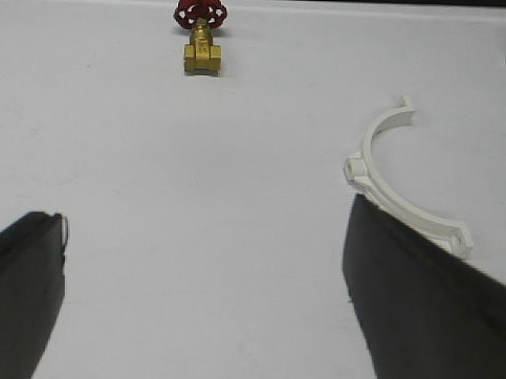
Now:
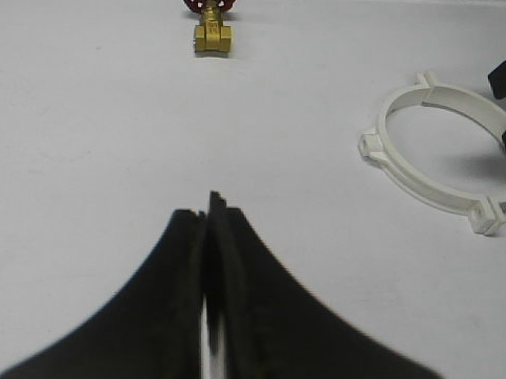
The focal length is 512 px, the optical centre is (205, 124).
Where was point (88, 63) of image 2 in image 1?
[78, 82]
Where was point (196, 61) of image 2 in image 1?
[186, 80]
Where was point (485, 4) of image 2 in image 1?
[475, 20]
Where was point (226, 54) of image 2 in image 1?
[216, 73]
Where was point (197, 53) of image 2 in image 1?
[187, 72]
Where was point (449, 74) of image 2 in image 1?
[437, 95]
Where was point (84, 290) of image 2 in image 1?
[70, 319]
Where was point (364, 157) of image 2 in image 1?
[349, 181]
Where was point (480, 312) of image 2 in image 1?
hidden
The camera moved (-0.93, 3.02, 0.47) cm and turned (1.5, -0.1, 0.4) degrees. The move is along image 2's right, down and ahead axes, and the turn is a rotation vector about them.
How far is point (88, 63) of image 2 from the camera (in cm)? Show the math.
Same point in image 1: (78, 82)
Lens distortion: small
Corrected for the turn = (78, 82) rotated by (-1.5, 0.1, -0.4) degrees = (79, 96)
Parallax in y = 96 - 63 = 33 px
Pixels from centre = 96 - 124 = -28 px
Depth = (focal length * move down - pixels from centre * move ahead) / parallax = (512 * 3.02 - (-28) * 0.47) / 33 = (1546.24 - (-13.16)) / 33 = 1559.4 / 33 = 47.3 cm
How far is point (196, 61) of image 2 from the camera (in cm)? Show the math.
Same point in image 1: (186, 80)
Lens distortion: small
Corrected for the turn = (186, 80) rotated by (-1.5, 0.1, -0.4) degrees = (187, 94)
Parallax in y = 94 - 61 = 33 px
Pixels from centre = 94 - 124 = -30 px
Depth = (focal length * move down - pixels from centre * move ahead) / parallax = (512 * 3.02 - (-30) * 0.47) / 33 = (1546.24 - (-14.1)) / 33 = 1560.34 / 33 = 47.3 cm
